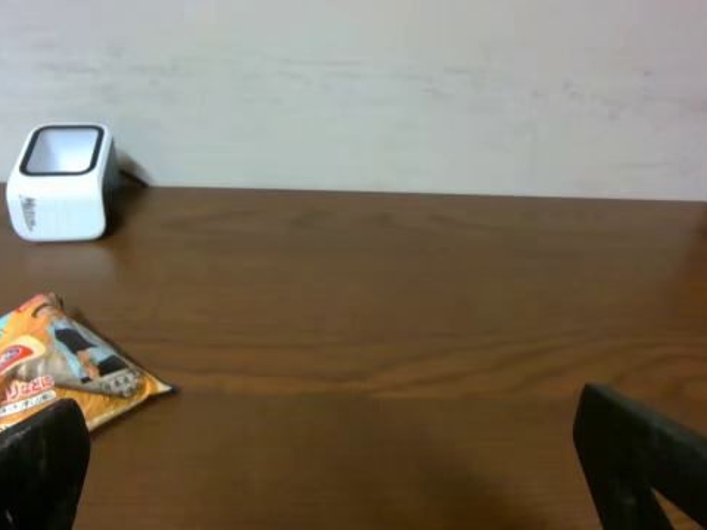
Who's farther from the camera here, the spot at (x=340, y=454) or the spot at (x=610, y=168)? The spot at (x=610, y=168).
Compute the depth of the spot at (x=212, y=451) in camera coordinates. 271 mm.
Would the spot at (x=600, y=495) be farther from the viewpoint than the spot at (x=497, y=164)? (yes/no) No.
If I'm looking through this camera, how far away is the spot at (x=414, y=507)? 253 mm.
How far are the spot at (x=497, y=164) and the spot at (x=513, y=448) from each other? 389 mm.
The spot at (x=600, y=495) to the spot at (x=212, y=451), how far? 230 mm.
What is the depth value of the spot at (x=513, y=448)? 289 mm.
